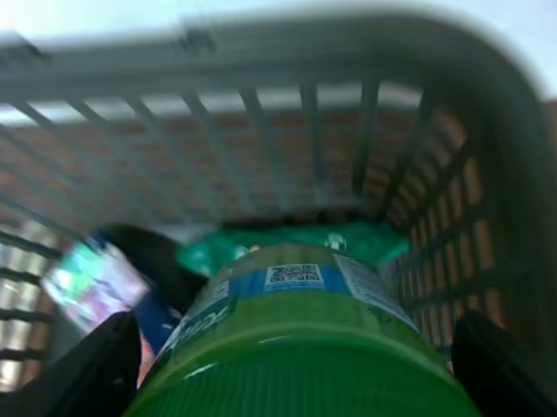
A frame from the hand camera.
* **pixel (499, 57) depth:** 169 millimetres.
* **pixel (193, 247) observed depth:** 392 millimetres.
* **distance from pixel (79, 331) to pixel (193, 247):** 129 millimetres.
